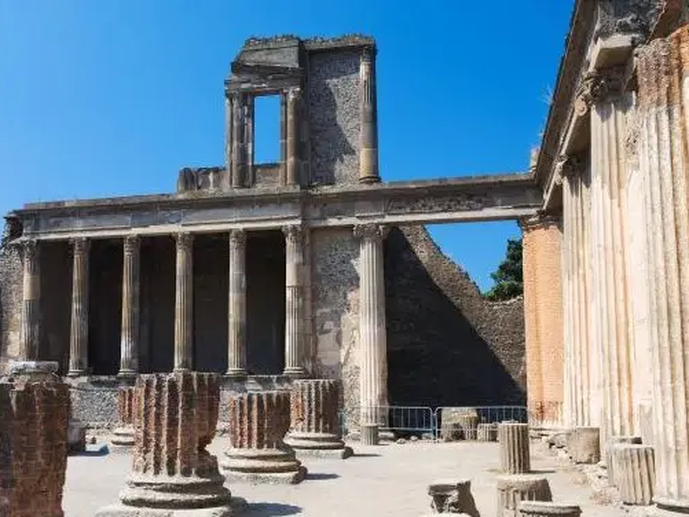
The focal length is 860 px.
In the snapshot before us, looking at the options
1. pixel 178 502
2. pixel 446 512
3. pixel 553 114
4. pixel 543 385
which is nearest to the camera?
pixel 446 512

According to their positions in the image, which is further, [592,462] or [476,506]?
[592,462]

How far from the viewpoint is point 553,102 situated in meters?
15.2

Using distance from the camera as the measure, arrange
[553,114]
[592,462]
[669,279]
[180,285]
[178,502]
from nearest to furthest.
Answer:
1. [669,279]
2. [178,502]
3. [592,462]
4. [553,114]
5. [180,285]

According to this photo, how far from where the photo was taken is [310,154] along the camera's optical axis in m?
25.9

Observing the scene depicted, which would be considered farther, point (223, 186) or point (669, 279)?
point (223, 186)

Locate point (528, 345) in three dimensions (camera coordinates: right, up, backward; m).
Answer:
(4.48, -2.13, -20.96)

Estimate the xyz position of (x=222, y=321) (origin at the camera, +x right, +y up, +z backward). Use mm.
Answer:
(-4048, -2068, -28168)

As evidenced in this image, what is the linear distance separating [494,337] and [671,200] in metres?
22.1

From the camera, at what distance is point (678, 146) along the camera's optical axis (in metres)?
6.08

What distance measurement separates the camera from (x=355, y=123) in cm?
2594

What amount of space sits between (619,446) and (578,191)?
25.1 feet

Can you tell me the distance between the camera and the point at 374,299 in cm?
2253

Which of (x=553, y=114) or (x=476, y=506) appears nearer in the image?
(x=476, y=506)

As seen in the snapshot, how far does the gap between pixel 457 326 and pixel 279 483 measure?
666 inches

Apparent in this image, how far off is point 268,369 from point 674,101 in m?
22.4

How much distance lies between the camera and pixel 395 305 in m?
28.6

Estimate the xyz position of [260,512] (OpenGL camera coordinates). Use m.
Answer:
(-0.93, -2.81, -9.46)

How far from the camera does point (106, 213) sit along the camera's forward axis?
2467cm

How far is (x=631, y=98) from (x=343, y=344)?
1369 cm

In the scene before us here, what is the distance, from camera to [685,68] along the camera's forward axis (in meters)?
6.05

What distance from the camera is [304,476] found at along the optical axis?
12434 mm

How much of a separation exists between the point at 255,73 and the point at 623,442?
64.3ft
